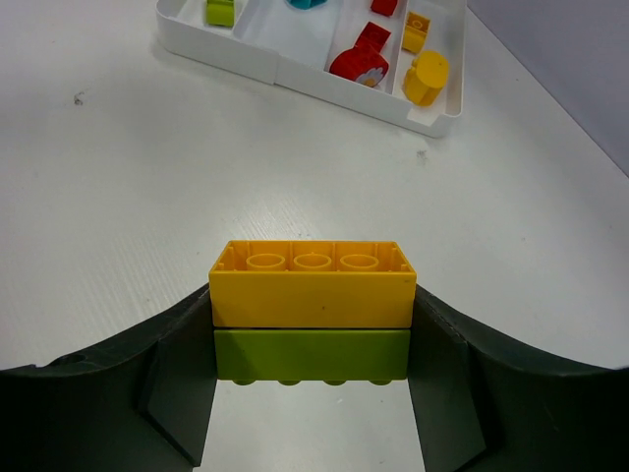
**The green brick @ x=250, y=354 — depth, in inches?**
~5.0 in

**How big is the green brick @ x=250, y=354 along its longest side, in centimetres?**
~6.3 cm

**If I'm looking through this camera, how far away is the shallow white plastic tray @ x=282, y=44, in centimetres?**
~45.7 cm

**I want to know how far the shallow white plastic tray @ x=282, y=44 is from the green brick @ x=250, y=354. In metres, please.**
~0.423 m

